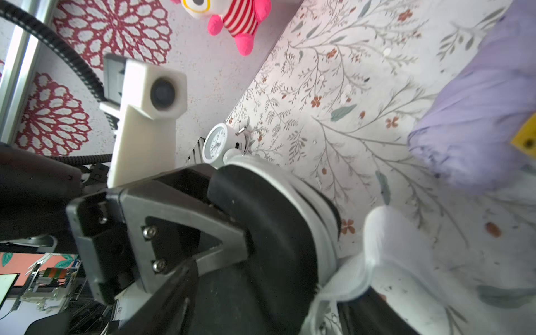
- Euclidean distance to the white alarm clock seen at (224, 138) from fingertips: 27.7 centimeters
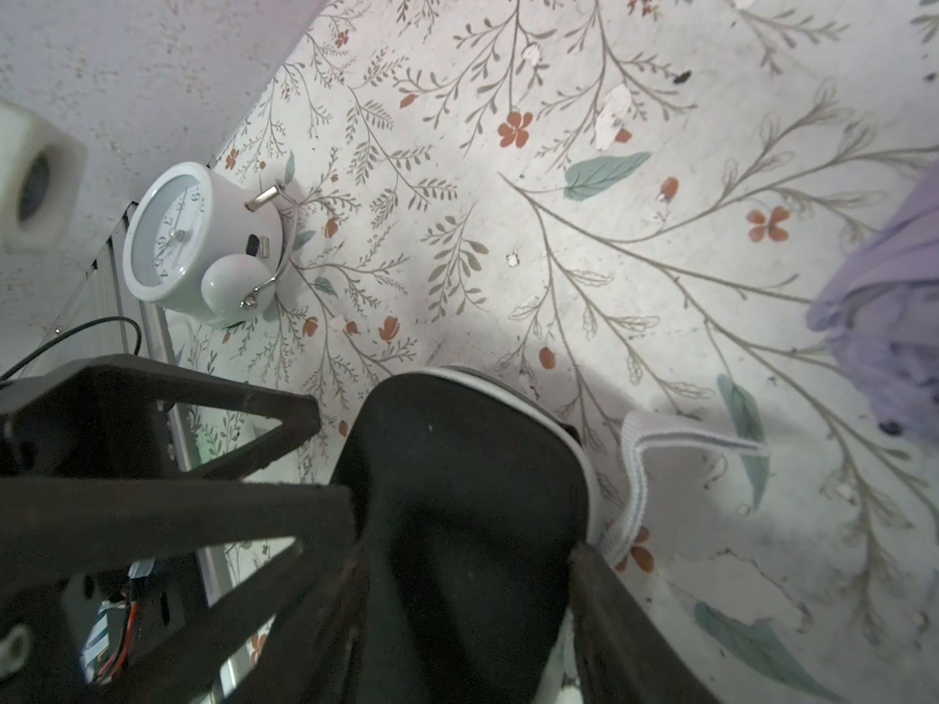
- Euclidean distance to the white alarm clock seen at (205, 240) from fingertips: 20.9 centimeters
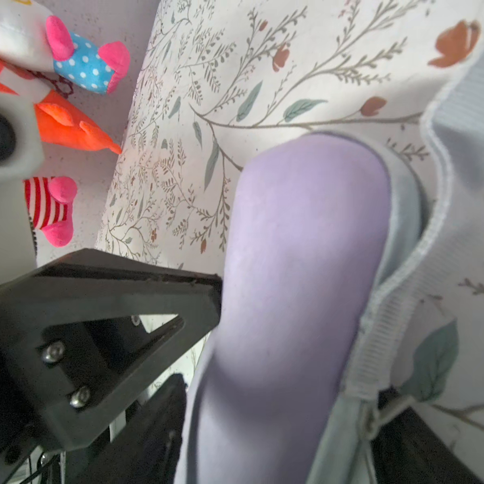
- Euclidean distance to the lilac fabric seen at (309, 227) from fingertips: 5.7 centimeters
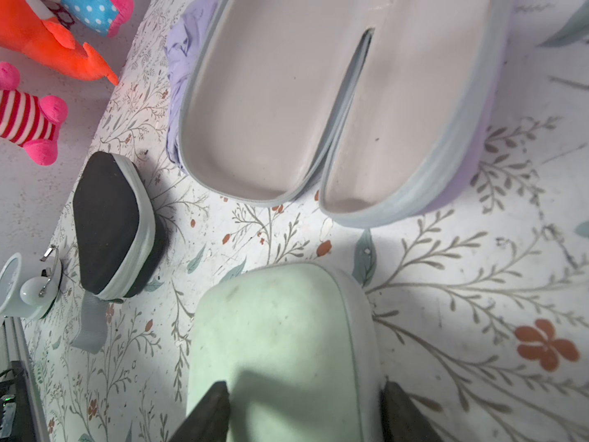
- Euclidean distance to the lilac fabric seen at (186, 36) from fingertips: 24.9 centimeters
